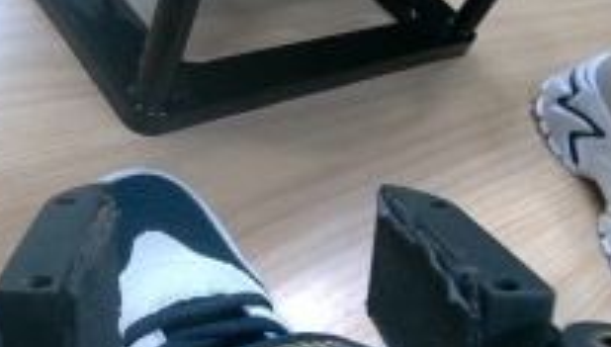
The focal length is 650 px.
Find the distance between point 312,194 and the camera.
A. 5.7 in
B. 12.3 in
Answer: B. 12.3 in
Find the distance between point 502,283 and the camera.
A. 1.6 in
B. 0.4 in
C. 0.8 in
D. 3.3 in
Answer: D. 3.3 in
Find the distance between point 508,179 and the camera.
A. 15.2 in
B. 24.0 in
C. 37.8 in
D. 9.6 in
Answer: A. 15.2 in
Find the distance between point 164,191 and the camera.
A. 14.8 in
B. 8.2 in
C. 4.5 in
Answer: B. 8.2 in
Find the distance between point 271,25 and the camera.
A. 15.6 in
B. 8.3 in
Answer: A. 15.6 in
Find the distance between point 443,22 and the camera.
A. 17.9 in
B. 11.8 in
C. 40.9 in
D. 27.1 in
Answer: A. 17.9 in
